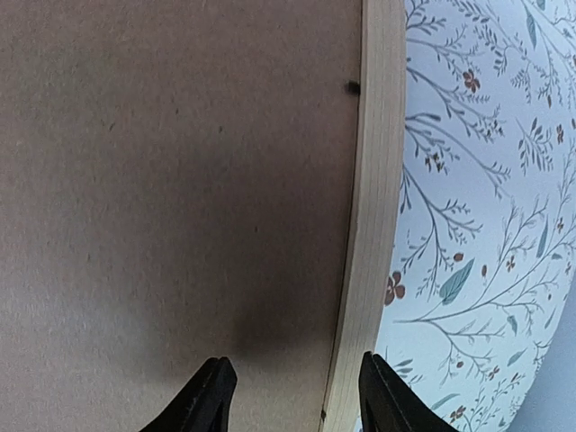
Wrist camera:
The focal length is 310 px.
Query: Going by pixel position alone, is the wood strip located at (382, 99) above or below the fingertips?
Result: above
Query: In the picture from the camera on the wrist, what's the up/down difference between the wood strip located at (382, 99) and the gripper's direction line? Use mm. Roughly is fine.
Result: 80 millimetres up
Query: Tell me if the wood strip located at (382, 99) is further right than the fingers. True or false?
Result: true
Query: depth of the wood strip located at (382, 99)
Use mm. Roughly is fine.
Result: 117 millimetres
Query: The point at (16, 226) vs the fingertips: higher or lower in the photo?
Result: higher
